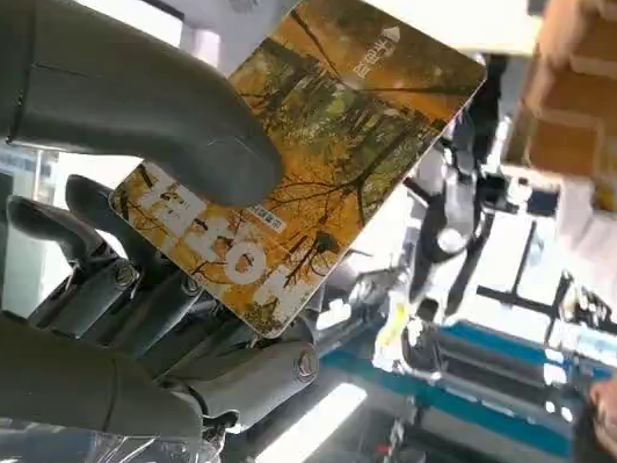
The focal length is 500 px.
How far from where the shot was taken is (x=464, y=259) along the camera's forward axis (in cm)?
190.6

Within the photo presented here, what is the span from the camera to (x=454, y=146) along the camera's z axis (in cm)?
188.1

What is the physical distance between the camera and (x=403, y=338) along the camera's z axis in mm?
2157

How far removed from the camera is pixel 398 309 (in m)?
2.174

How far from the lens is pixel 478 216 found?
1.899 meters
